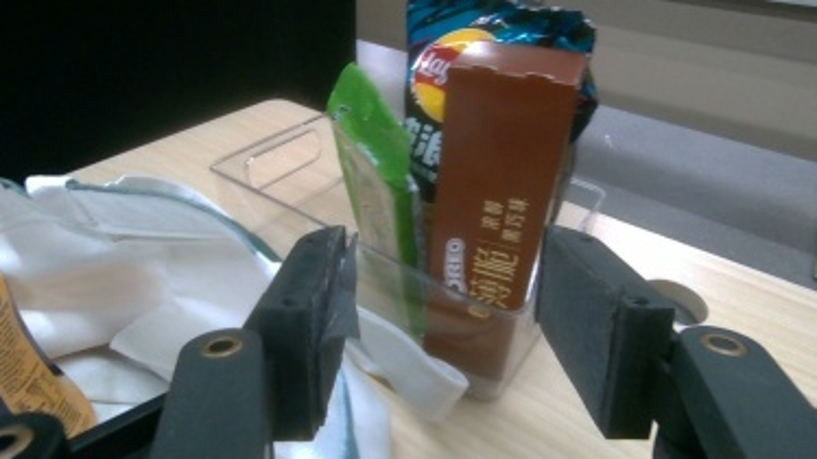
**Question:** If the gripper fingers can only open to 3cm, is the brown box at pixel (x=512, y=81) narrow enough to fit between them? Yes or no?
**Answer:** no

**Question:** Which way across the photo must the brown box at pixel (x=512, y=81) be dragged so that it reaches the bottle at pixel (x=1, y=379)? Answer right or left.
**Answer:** left

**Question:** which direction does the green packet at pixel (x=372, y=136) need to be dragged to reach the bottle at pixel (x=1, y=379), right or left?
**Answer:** left

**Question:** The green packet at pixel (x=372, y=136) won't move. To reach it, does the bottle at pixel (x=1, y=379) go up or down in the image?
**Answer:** up

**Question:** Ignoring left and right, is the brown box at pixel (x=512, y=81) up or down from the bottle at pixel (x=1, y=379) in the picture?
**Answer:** up

